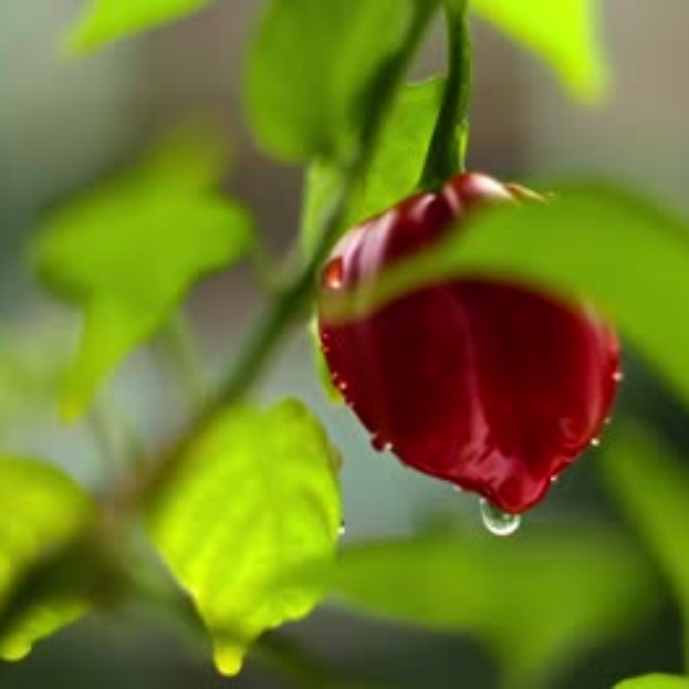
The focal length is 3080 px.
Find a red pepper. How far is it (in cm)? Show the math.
Position in the image: (468, 358)
Edges: (353, 230), (562, 468)
Size in pixels = √((562 − 353)² + (468 − 230)²) = 317 px
True size ≈ 3.1 cm
Distance = focal length × true size / size in pixels = 3080 × 3.1 / 317 = 30.1 cm
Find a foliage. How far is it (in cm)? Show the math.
Position in the image: (144, 272)
Edges: (61, 411), (215, 142)
Size in pixels = √((215 − 61)² + (411 − 142)²) = 310 px
True size ≈ 3.3 cm
Distance = focal length × true size / size in pixels = 3080 × 3.3 / 310 = 32.8 cm
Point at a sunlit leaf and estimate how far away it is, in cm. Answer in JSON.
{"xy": [682, 330], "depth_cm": 23.6}
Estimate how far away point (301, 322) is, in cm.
32.5
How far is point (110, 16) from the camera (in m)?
0.339
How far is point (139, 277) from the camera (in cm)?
32.4
